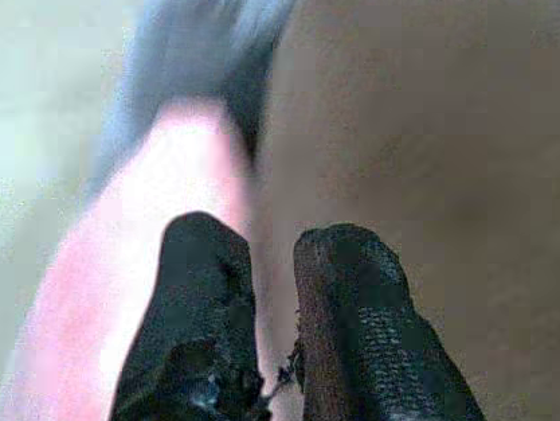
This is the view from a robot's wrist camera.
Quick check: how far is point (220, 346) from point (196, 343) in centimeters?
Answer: 0.3 cm
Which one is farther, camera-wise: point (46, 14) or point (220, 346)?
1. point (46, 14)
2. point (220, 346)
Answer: 1.
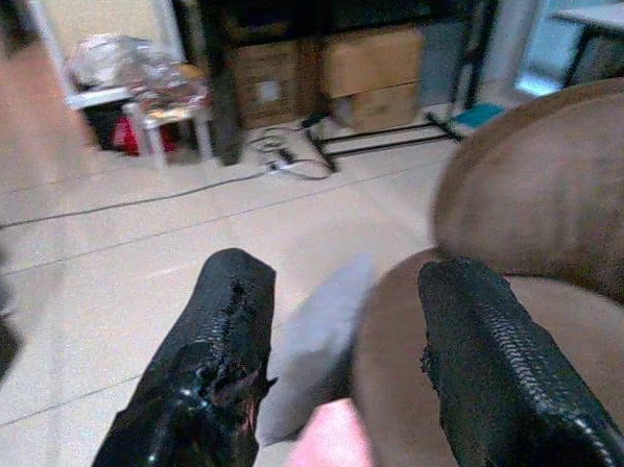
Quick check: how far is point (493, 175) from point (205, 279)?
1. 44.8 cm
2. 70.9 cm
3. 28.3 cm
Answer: 2.
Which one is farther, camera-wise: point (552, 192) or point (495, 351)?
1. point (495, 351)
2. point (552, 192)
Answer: 2.
